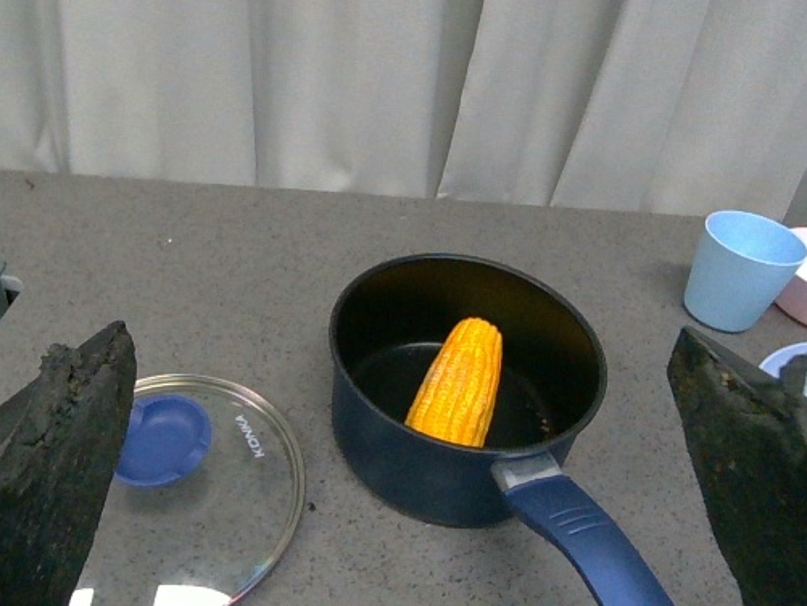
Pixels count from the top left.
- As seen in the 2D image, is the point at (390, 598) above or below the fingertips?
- below
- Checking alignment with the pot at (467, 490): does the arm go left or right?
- right
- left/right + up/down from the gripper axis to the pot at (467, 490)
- 0.06 m right, 0.24 m down
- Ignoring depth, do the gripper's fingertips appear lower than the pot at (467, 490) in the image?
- no
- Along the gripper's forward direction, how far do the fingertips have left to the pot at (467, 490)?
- 0.16 m
